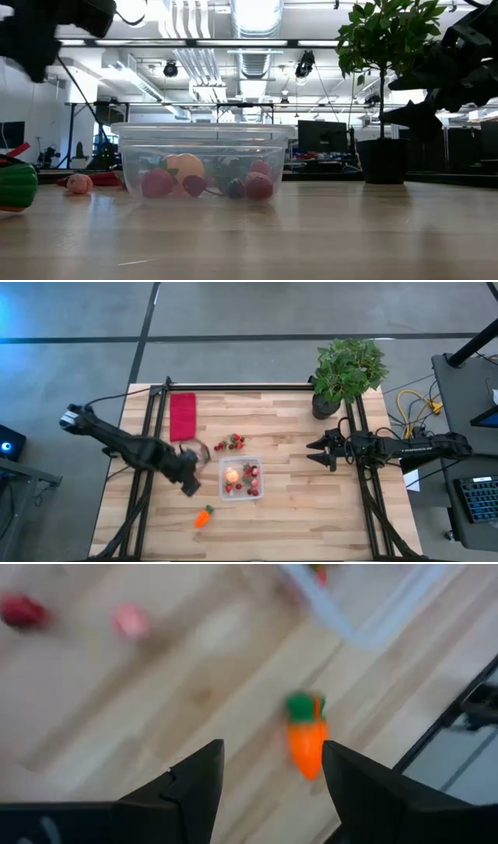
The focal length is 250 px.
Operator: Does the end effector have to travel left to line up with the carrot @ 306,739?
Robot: no
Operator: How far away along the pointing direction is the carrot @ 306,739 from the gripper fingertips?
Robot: 5.0 inches
